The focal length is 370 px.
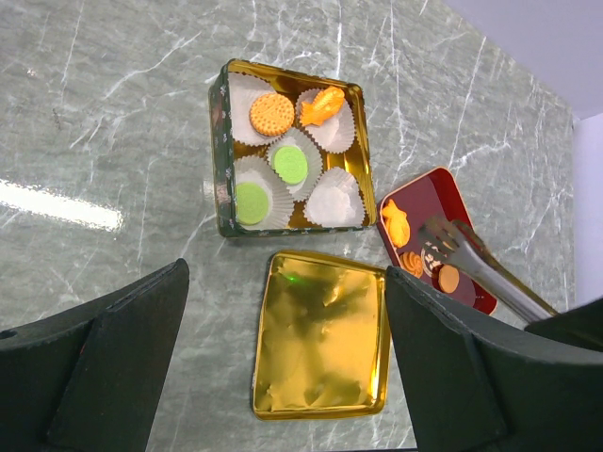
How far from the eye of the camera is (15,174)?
29.8 centimetres

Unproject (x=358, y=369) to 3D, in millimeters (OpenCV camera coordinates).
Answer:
(70, 170, 443)

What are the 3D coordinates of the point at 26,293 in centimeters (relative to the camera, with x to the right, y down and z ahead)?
(-21.9, 5.2, 29.2)

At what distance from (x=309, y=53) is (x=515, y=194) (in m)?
0.464

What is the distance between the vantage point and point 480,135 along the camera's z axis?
25.09 inches

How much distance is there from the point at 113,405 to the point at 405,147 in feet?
1.684

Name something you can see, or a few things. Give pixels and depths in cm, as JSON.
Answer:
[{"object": "tin", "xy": [219, 160], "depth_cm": 36.8}]

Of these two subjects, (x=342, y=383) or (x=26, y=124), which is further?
(x=342, y=383)

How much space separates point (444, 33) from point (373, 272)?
1.453 ft

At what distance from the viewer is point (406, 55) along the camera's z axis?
0.564 m

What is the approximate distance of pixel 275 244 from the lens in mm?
410

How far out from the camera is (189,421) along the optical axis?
1.122 feet

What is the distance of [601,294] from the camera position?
753 millimetres

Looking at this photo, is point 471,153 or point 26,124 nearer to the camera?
point 26,124

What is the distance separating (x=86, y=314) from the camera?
0.297 ft

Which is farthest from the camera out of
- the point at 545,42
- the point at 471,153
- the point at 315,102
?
the point at 545,42

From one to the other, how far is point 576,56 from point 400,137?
0.472 m

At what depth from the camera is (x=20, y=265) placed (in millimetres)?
292
